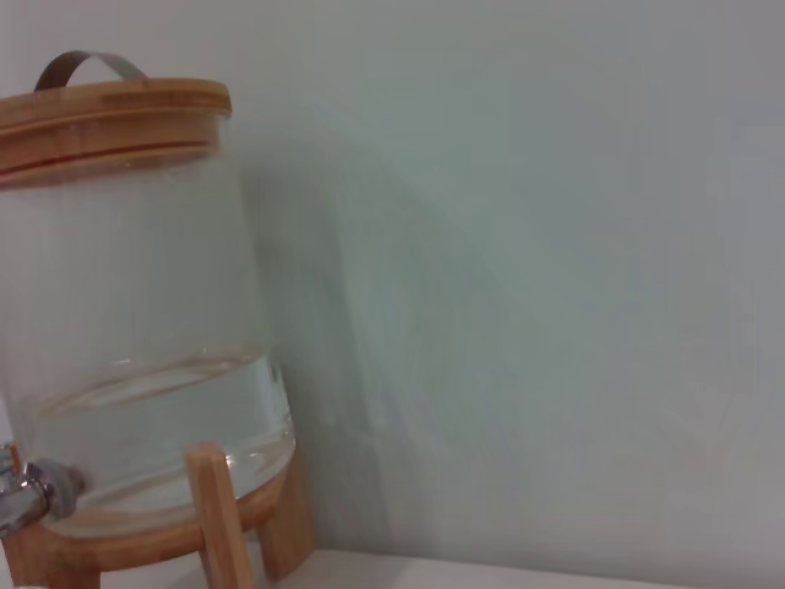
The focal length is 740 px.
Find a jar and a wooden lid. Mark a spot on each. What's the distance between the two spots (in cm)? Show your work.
Jar: at (136, 331), depth ≈ 37.5 cm
Wooden lid: at (112, 124), depth ≈ 35.5 cm
Difference across the image ≈ 9.9 cm
Depth difference = 37.5 - 35.5 = 2.0 cm
Total distance = √(difference across the image² + depth difference²) = √(9.9² + 2.0²) = 10.1 cm
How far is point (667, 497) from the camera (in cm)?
43.4
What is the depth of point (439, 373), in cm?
48.6
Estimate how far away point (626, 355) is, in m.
0.427
